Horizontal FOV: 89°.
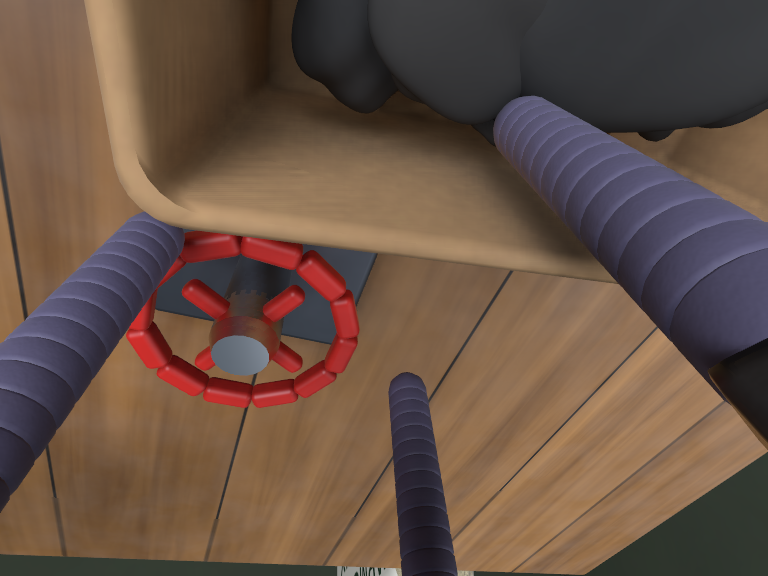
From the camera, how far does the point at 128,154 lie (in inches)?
2.38

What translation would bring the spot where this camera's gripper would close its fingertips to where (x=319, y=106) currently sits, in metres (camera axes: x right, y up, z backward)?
(-0.018, 0.063, -0.014)

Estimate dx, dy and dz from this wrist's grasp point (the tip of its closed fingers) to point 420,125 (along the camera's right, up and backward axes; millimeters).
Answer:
(23, 59, -24)

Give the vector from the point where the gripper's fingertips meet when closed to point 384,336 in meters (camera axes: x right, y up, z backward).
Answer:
(0.008, -0.044, -0.136)

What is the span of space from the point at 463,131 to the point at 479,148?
0.092 feet

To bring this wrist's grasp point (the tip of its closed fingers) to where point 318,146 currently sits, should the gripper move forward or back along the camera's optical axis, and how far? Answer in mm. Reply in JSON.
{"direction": "back", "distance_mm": 32}

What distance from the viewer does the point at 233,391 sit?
0.601 ft

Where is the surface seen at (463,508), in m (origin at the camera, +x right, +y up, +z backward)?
(0.089, -0.248, -0.437)

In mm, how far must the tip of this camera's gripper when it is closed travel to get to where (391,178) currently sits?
47

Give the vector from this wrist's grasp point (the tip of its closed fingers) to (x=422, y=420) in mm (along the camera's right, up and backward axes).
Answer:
(23, -61, -12)

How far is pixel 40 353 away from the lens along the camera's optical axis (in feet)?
0.238

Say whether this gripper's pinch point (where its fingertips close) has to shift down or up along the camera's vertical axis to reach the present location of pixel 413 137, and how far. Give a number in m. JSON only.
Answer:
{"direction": "up", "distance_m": 0.046}

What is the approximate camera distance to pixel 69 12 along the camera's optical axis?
15.8cm

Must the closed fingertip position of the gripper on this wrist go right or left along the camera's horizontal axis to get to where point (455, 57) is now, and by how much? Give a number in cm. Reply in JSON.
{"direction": "right", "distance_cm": 2.5}

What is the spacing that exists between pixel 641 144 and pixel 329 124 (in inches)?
6.78

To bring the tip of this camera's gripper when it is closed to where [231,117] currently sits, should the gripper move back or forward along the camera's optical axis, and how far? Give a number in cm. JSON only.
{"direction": "back", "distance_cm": 3.1}

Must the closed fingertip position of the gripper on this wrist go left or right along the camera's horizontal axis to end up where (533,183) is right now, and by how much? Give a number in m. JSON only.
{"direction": "right", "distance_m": 0.040}

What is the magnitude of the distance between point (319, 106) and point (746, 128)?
7.33 inches

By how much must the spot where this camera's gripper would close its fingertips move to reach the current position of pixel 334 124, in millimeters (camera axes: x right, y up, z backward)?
(-9, 47, 6)

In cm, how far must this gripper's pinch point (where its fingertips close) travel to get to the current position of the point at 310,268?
2.1
